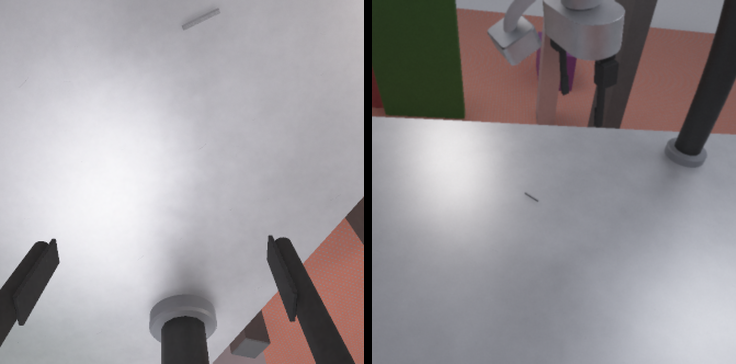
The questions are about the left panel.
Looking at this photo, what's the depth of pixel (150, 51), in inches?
10.3

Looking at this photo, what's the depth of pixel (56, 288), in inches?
16.8

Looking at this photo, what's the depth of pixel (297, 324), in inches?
82.2

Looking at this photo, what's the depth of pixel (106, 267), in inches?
16.1

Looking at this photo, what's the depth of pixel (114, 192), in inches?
13.5

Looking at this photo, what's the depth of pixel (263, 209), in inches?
14.5

